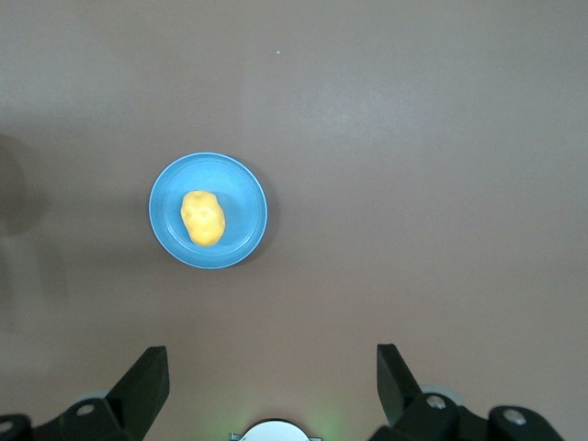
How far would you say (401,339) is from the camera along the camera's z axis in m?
0.667

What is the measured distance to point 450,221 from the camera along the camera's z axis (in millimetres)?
623

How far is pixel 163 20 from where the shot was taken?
0.556 m

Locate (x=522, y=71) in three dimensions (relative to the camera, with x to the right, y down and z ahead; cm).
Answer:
(37.0, -24.7, 57.6)

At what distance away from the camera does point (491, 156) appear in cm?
60.2

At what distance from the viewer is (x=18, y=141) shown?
1.935 feet

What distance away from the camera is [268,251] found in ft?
2.071

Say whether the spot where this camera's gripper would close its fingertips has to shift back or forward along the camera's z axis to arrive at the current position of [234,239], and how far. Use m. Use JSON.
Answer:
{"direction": "forward", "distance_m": 0.450}

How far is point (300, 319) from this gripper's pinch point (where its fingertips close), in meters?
0.508

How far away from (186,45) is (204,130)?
13.5 centimetres

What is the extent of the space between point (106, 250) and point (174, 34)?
1.257 ft

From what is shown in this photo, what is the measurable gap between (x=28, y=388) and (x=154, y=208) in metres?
0.453

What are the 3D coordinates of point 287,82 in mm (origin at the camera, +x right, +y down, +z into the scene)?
(-15, -227, 576)

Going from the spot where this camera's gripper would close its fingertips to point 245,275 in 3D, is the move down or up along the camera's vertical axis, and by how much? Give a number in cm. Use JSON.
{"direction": "down", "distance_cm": 3.6}

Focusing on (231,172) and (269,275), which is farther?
(269,275)

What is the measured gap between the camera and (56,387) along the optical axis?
682mm

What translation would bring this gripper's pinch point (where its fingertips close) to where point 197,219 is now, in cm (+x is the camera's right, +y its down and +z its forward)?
(-14.3, -6.4, 39.4)

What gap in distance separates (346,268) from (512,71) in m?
0.427

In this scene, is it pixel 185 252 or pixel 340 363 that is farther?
pixel 340 363

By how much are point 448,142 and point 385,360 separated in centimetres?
54.7

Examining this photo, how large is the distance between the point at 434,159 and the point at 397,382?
0.549 metres

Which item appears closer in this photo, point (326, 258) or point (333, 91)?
point (333, 91)

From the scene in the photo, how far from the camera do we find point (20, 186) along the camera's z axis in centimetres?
60.4

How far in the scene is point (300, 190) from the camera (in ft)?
2.005

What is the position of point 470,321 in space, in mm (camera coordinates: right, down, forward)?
(326, 185, 661)
